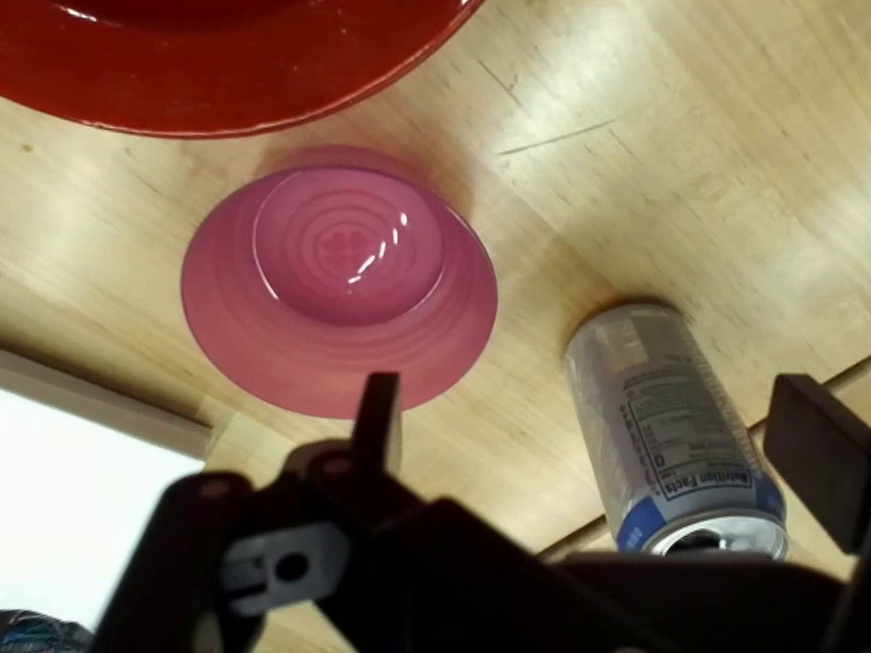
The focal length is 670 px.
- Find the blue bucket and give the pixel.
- This image doesn't seem to have a blue bucket in it.
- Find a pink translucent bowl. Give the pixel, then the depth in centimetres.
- 342,269, 30 cm
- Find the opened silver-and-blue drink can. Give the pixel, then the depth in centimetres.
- 672,425, 26 cm
